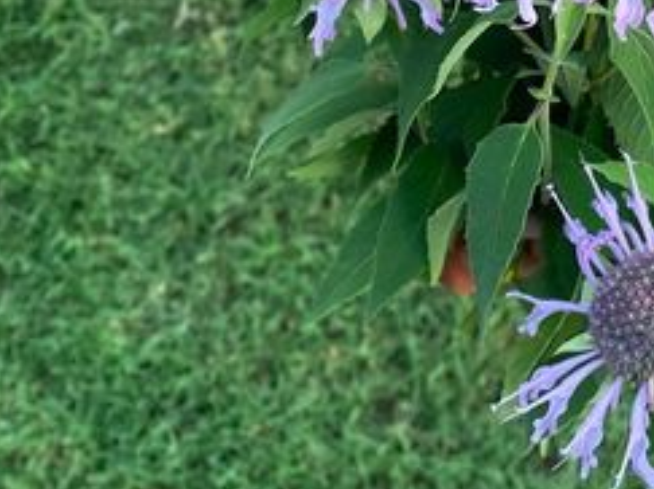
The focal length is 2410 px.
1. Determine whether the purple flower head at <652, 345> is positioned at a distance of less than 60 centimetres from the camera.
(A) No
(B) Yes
B
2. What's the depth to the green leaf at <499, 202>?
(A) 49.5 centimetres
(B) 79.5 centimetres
A
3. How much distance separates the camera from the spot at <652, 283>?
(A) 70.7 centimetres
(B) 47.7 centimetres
B
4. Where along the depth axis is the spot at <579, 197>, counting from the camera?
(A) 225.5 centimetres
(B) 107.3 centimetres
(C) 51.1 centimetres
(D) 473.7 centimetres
C
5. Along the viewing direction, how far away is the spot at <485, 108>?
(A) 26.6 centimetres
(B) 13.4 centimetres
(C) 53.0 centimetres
C
